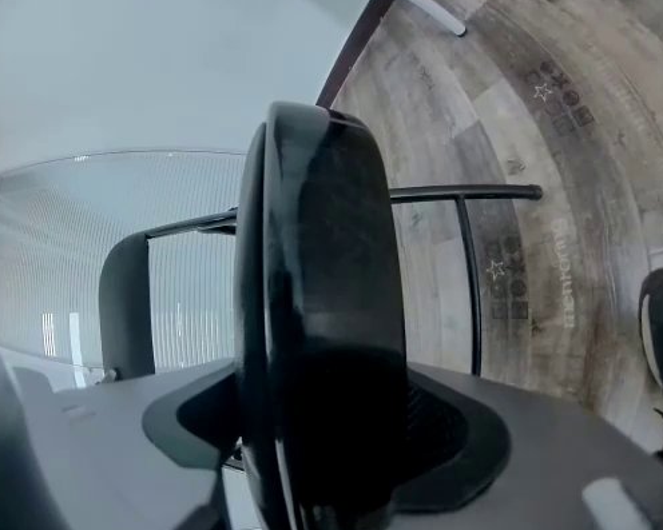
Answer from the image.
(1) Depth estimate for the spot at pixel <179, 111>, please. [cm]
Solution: about 80.9 centimeters
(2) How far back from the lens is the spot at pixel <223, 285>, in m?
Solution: about 0.845 meters
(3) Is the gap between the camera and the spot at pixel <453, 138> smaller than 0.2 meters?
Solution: nope
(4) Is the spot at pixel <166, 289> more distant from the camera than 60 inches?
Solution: nope
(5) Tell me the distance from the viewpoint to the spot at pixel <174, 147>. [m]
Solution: about 0.780 meters
